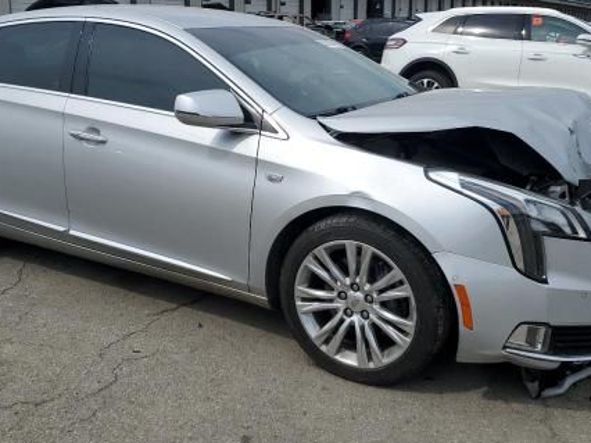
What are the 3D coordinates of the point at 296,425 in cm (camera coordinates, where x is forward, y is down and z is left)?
(284, 80, 0)

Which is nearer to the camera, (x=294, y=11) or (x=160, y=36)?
(x=160, y=36)

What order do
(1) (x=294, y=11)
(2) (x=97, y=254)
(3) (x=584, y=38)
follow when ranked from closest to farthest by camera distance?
(2) (x=97, y=254), (3) (x=584, y=38), (1) (x=294, y=11)

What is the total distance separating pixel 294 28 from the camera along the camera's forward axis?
14.5 ft

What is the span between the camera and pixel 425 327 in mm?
2931

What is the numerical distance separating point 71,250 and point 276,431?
178cm

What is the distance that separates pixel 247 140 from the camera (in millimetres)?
3248

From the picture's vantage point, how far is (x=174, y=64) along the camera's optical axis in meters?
3.57

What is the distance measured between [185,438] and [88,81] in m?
2.03

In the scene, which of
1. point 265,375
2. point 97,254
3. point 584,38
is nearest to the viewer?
point 265,375

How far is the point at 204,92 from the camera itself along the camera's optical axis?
10.4ft

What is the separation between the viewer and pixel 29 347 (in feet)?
11.1

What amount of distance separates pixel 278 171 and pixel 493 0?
73.9 metres

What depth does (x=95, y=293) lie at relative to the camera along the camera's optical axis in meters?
4.04

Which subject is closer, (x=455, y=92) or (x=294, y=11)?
(x=455, y=92)

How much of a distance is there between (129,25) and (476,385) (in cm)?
251

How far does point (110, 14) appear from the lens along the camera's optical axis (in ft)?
12.7

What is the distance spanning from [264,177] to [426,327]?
955 millimetres

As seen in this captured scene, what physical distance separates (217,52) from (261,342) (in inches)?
57.5

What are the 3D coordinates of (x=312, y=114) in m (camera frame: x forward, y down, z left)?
(3.39, -0.51, -0.08)

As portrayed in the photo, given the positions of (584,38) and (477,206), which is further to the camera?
(584,38)

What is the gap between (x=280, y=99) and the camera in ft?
11.1

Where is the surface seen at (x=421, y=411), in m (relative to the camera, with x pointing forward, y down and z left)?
(2.97, 0.78, -0.51)
